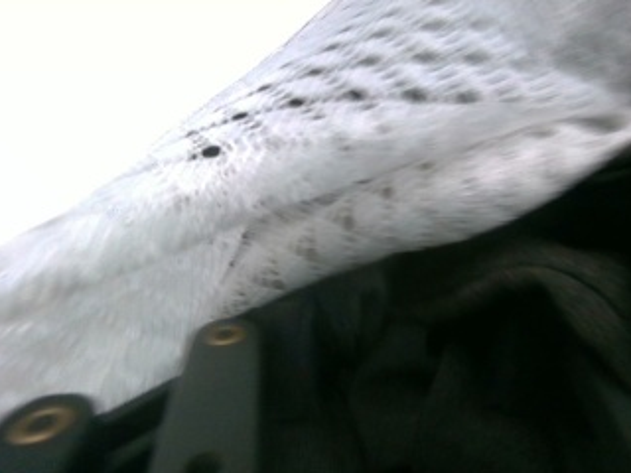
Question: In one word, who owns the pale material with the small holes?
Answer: Unknown

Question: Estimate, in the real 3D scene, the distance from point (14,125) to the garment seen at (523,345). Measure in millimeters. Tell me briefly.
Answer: ~224 millimetres

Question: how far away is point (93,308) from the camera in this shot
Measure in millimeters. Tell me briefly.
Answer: Its depth is about 108 millimetres.

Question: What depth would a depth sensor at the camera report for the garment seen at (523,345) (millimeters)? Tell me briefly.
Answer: About 78 millimetres from the camera.

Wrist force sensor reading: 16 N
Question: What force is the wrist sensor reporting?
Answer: 16 N

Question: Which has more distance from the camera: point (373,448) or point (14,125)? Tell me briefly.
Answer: That's point (14,125).

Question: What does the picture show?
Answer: A close-up of white fabric with a pattern of small holes next to dark, folded cloth, with dark gripper parts holding brass-coloured fittings at the lower left.

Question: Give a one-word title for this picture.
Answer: Fabric

